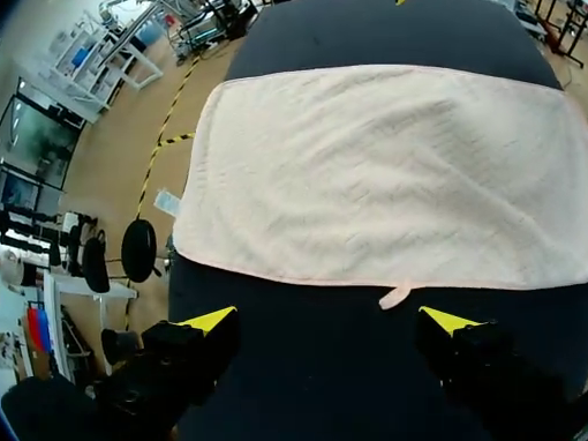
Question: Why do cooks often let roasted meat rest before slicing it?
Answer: Resting helps the meat hold on to more of its juices when it is cut.

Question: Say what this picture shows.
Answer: A pale pinkish towel lies spread out on a black table, with two black gripper parts with yellow tips in the foreground.

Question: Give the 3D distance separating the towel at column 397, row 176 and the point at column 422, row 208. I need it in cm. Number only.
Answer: 4.8

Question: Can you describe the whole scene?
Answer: A light-coloured towel with a small hanging loop is laid flat on a dark table, and black gripper parts with yellow tips reach in from the bottom of the view. Behind the table is a room with a tan floor marked with yellow and black striped tape. Stools, white tables and various pieces of equipment stand around the room.

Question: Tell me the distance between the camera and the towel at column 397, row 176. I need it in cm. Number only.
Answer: 26.3

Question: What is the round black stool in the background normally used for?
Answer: It is normally used for sitting on.

